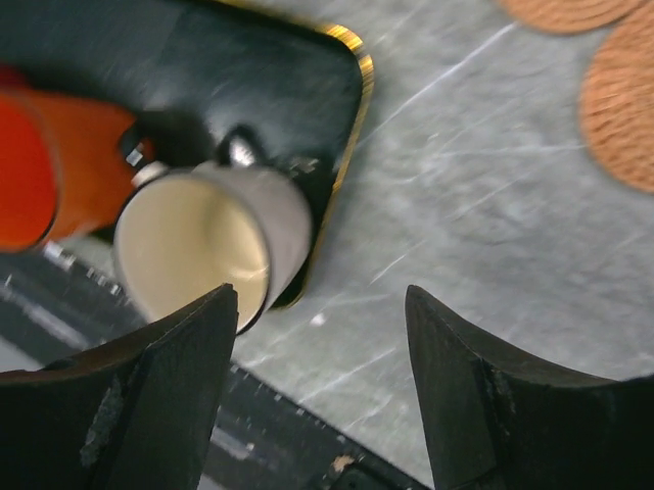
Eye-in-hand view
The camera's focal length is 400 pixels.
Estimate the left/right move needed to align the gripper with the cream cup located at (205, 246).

3.1 inches to the left.

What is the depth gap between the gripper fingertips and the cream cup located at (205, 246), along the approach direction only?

3.3 inches.

